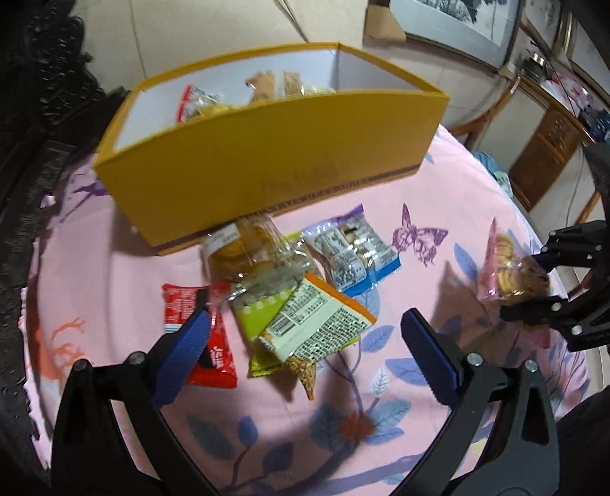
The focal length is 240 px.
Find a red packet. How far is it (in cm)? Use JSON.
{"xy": [214, 369], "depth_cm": 14.3}
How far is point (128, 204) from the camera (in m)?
0.139
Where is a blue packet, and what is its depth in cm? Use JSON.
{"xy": [357, 259], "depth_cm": 18.5}
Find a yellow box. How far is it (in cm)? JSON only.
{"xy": [276, 155], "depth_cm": 17.0}
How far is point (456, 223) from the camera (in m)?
0.239
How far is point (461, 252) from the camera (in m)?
0.218
